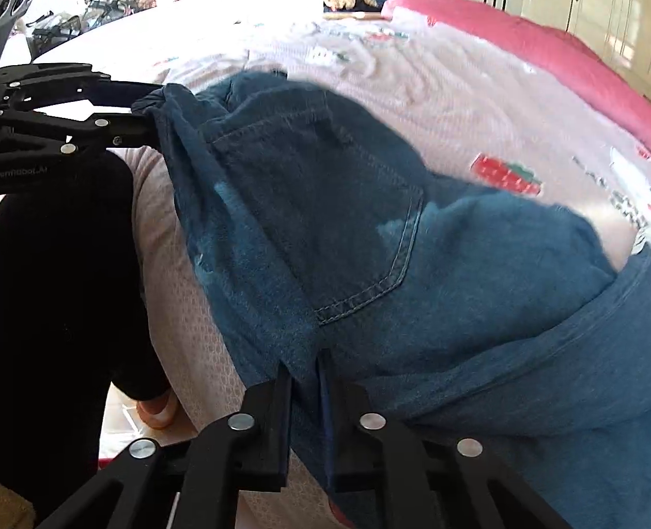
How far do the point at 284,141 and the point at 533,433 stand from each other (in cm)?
17.1

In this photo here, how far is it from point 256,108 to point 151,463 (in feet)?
0.485

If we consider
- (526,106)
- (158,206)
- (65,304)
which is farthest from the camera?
(526,106)

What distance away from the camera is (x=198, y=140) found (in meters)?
0.120

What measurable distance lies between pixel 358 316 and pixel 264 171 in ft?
0.245

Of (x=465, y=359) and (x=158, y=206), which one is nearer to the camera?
(x=465, y=359)

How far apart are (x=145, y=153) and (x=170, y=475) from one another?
0.772 feet

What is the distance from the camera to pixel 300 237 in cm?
13.8

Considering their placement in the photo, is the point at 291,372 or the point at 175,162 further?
the point at 175,162

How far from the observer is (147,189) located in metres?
0.197

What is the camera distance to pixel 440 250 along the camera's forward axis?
0.141 m

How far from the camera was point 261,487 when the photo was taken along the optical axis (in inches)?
2.29

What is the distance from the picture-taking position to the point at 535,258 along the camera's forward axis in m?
0.134

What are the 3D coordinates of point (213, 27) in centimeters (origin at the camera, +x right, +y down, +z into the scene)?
(-46.8, -106.6, 105.3)

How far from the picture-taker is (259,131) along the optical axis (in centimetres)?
13.7

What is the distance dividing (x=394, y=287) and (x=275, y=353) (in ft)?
0.197

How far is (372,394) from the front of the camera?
113 mm

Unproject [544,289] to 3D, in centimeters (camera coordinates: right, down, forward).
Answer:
(10.4, 1.0, 12.3)

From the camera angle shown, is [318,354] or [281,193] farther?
[281,193]

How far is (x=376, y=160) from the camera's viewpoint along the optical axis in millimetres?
164

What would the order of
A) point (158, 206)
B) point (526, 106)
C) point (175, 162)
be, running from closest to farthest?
point (175, 162) → point (158, 206) → point (526, 106)

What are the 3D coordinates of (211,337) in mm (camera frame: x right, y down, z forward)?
(-60, 38, 157)

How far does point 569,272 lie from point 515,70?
581 millimetres
